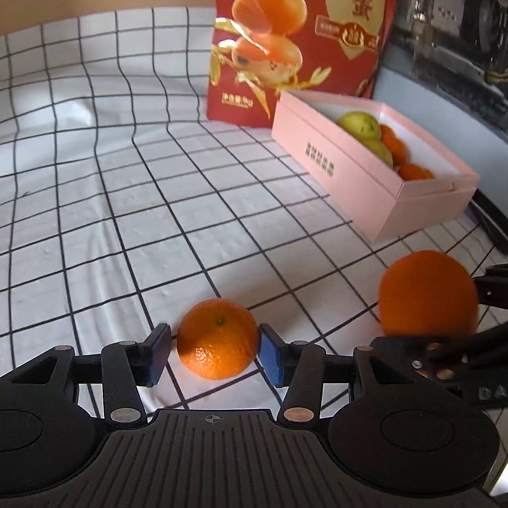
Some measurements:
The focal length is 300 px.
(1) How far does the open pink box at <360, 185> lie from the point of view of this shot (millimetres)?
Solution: I'd estimate 228mm.
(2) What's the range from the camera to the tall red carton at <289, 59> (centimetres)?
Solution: 28.5cm or so.
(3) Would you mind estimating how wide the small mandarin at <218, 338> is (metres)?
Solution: Around 0.036m, I'd say.
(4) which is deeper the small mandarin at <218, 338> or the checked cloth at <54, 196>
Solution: That's the checked cloth.
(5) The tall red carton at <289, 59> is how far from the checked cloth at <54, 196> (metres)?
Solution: About 0.306m.
